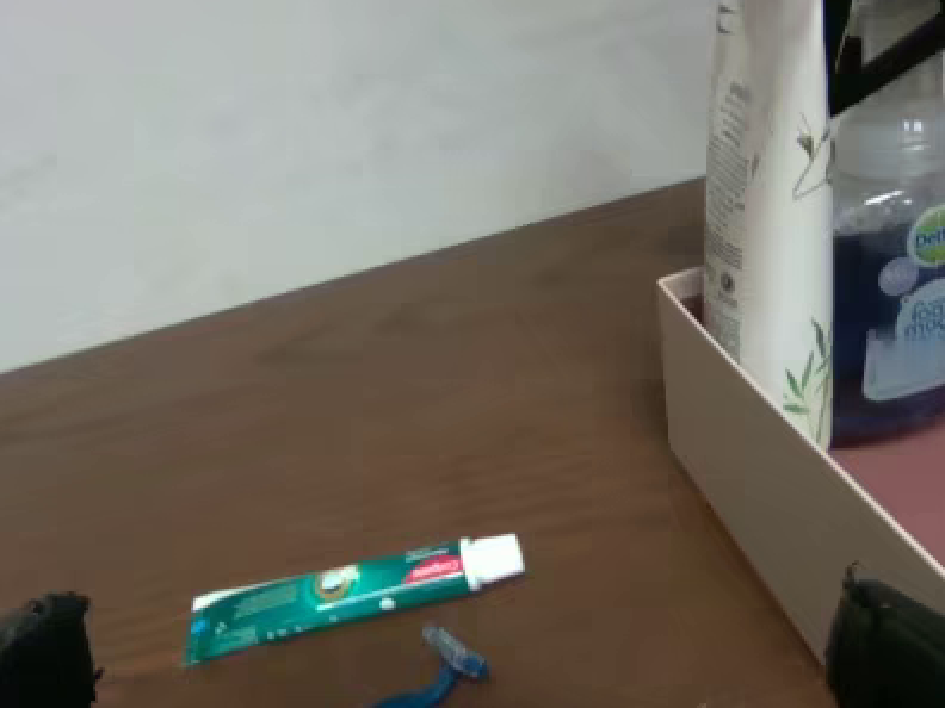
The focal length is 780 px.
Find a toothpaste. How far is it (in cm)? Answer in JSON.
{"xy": [244, 616], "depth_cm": 32.3}
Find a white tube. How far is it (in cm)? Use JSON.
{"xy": [769, 122], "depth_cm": 23.5}
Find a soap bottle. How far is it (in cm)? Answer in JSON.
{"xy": [919, 187], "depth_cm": 28.0}
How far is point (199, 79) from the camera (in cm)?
52.8
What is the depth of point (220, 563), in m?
0.37
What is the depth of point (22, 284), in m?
0.57
